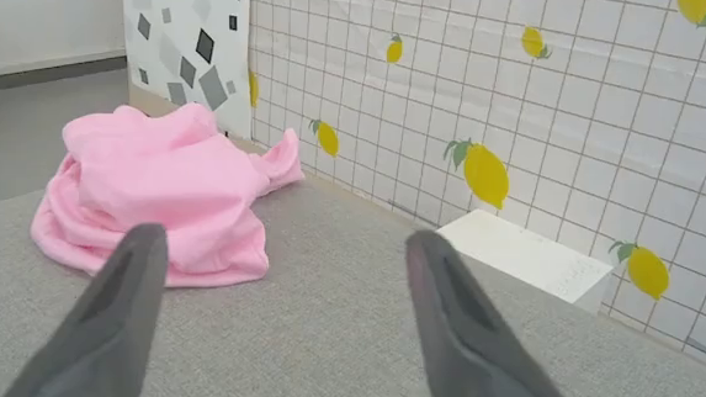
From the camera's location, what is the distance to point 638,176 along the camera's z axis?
84.9 centimetres

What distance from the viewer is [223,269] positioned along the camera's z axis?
1.247 feet

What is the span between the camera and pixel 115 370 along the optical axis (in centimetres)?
7.8

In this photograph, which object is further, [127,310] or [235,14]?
[235,14]

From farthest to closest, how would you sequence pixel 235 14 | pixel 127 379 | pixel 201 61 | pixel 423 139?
1. pixel 201 61
2. pixel 235 14
3. pixel 423 139
4. pixel 127 379

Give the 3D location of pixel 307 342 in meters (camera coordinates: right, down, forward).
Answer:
(-0.026, 0.081, 0.344)

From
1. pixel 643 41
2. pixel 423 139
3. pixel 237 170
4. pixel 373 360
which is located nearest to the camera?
pixel 373 360

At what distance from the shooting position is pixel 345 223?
19.16 inches

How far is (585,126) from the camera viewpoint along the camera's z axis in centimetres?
87.5

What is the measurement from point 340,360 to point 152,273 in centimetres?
25.1

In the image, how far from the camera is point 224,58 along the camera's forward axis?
4.435 ft

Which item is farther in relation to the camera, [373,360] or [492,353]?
[373,360]

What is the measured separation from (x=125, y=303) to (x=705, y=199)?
33.57 inches

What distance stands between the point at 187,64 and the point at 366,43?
578 millimetres

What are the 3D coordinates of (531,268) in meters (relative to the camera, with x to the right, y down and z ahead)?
(0.242, 0.096, 0.883)

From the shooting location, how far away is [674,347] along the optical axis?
0.877 m

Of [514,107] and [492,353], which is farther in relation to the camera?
[514,107]

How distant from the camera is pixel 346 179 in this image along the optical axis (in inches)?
47.16

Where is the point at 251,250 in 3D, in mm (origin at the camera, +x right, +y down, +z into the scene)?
(-64, 34, 384)

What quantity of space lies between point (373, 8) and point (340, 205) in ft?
2.051

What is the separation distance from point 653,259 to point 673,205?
0.081 meters

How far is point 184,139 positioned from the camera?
414 millimetres

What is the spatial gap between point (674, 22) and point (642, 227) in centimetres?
26.3
